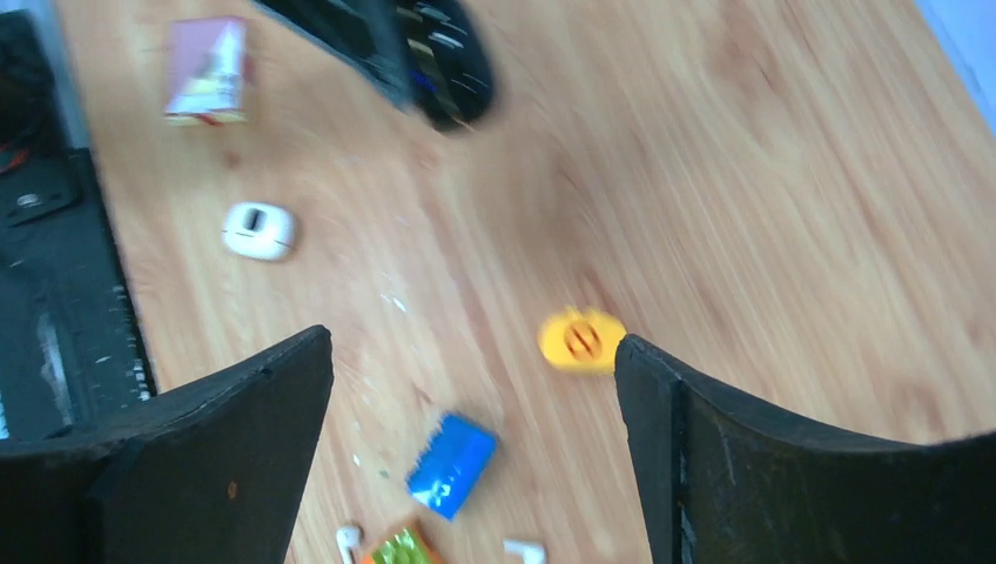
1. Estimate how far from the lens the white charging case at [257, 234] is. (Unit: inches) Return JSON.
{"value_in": 15.8}
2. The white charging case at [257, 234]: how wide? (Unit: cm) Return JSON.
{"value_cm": 5.6}
